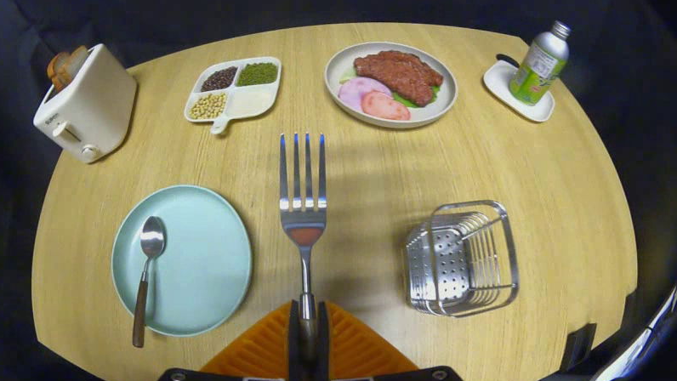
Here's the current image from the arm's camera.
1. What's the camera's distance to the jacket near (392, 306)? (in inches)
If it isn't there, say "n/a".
n/a
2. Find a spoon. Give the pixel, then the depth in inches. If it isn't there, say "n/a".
(146, 275), 10.5 in
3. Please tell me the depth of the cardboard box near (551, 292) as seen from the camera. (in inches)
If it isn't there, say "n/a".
n/a
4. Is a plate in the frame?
Yes.
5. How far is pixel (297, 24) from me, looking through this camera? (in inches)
23.0
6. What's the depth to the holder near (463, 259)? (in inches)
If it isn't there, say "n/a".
11.3
